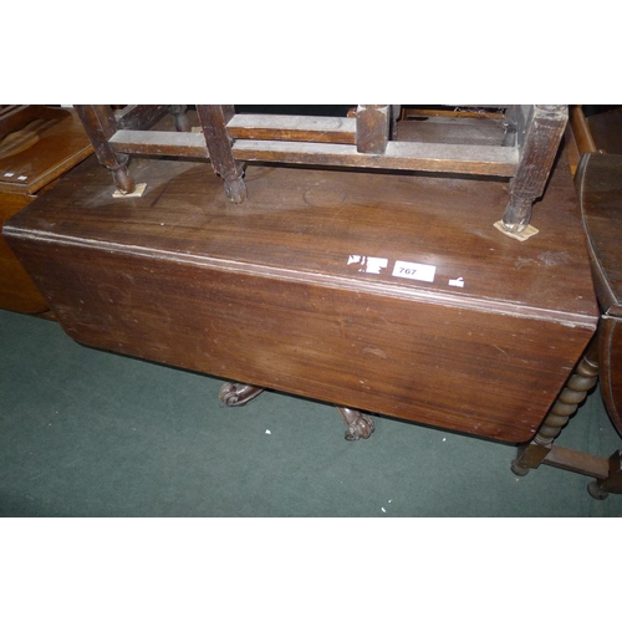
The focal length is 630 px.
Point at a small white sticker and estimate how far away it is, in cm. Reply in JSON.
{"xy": [414, 271], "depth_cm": 103.4}
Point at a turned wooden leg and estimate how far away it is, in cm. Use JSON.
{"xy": [560, 412], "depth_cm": 126.7}
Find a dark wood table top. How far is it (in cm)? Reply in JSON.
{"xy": [332, 238], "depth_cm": 111.0}
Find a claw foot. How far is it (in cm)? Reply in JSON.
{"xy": [238, 393], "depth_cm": 163.3}
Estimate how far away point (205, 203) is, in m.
1.21
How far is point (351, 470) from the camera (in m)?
1.52
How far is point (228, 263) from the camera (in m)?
1.09
